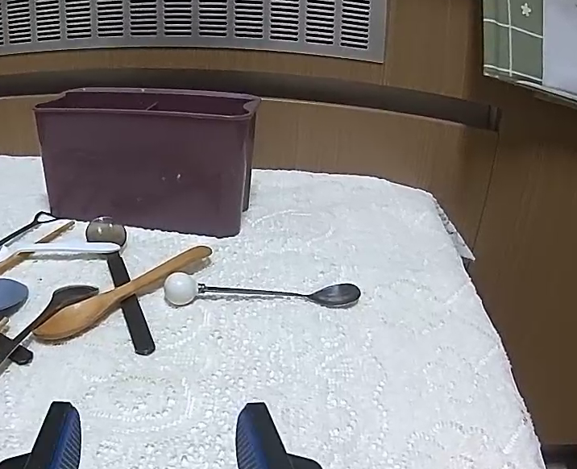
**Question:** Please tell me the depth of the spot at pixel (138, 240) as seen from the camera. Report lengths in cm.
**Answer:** I'd estimate 39.4cm.

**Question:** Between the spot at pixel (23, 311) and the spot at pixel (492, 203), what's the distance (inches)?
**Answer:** Roughly 20.8in in a straight line.

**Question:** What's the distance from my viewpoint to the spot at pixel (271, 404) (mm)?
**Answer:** Looks like 252mm.

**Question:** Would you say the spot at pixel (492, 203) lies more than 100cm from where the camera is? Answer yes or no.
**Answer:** No

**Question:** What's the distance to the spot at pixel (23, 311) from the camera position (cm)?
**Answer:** Looks like 29.1cm.

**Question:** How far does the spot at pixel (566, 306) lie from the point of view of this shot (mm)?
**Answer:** Maybe 643mm.

